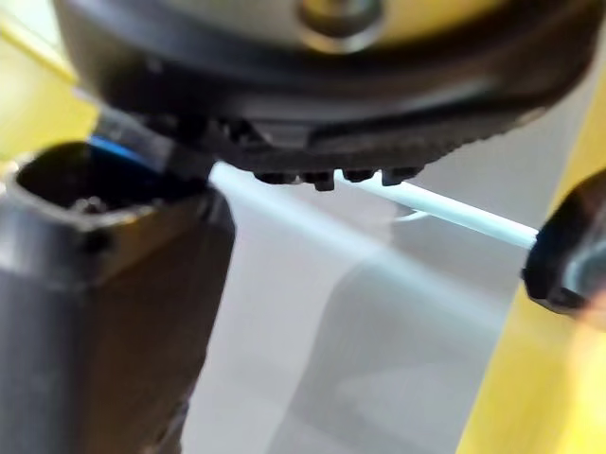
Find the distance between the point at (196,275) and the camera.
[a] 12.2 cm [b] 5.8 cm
[b] 5.8 cm
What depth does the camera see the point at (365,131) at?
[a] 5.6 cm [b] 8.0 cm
[a] 5.6 cm
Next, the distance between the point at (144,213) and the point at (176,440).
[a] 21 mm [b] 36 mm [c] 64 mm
[c] 64 mm
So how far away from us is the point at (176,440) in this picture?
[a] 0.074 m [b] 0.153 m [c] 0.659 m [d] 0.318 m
[a] 0.074 m
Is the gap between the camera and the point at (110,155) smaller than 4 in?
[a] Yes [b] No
[a] Yes
